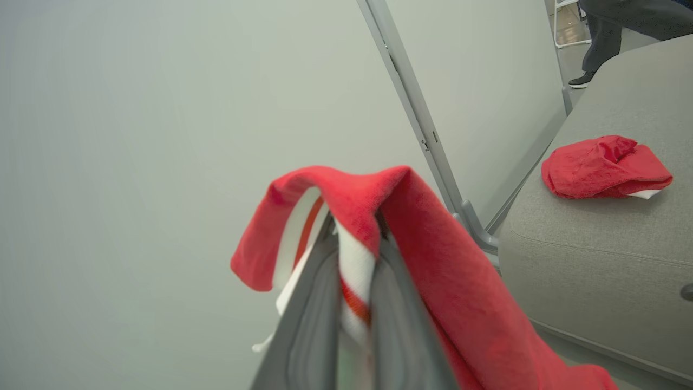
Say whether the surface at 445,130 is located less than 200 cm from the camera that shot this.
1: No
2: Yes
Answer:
2: Yes
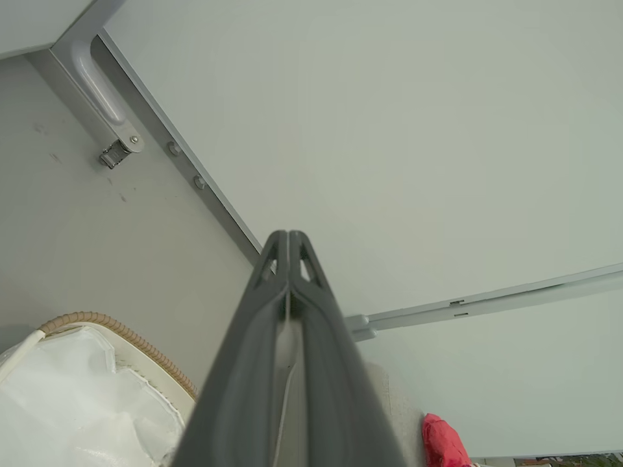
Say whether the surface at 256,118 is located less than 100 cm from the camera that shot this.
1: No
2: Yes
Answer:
2: Yes
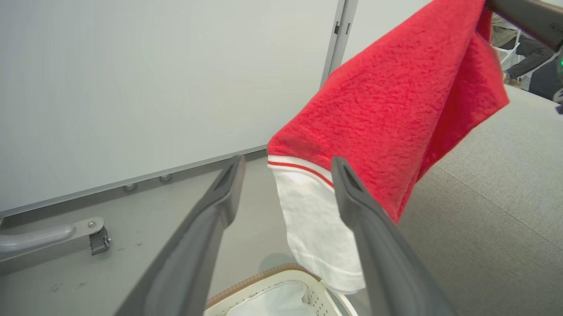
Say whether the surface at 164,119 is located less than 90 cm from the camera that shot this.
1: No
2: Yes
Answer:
2: Yes
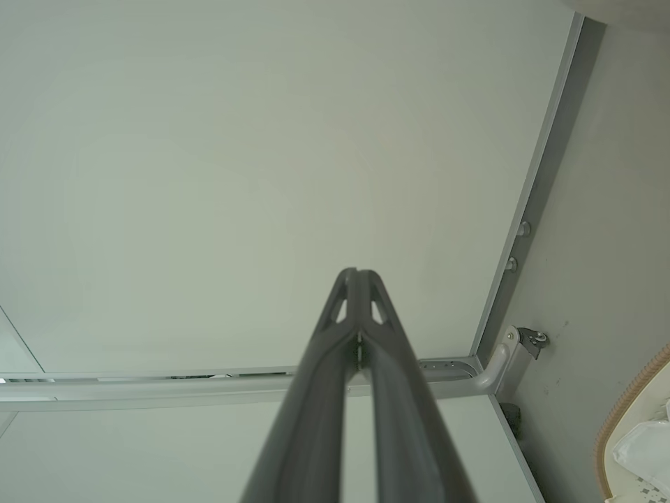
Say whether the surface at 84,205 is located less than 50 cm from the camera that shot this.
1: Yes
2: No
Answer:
2: No
